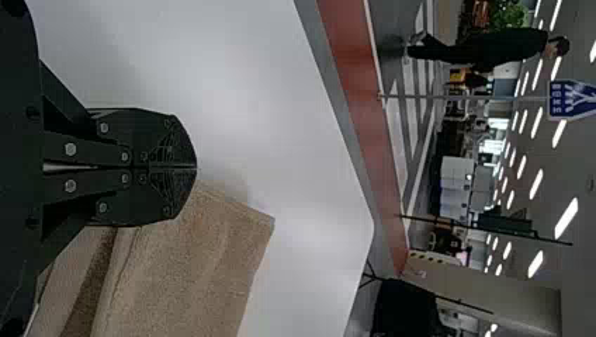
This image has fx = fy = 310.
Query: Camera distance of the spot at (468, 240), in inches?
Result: About 320.4 in from the camera.
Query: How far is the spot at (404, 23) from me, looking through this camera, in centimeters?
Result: Roughly 393.5 cm from the viewpoint.
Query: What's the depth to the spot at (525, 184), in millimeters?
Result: About 6835 mm.
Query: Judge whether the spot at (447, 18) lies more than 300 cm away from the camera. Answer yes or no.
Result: yes
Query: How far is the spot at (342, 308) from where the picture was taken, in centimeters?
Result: It's roughly 70.2 cm from the lens.
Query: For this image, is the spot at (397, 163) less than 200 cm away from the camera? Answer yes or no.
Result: no
